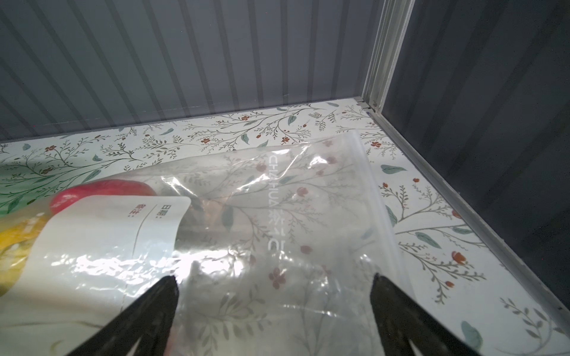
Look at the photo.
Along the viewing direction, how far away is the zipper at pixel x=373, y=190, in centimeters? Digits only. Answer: 25.5
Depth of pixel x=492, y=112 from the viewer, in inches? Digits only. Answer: 9.5
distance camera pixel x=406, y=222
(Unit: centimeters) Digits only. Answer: 22.1
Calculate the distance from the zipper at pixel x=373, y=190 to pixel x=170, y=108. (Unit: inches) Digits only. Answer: 17.0
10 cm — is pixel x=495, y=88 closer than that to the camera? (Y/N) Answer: N
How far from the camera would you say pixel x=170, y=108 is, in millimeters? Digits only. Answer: 444
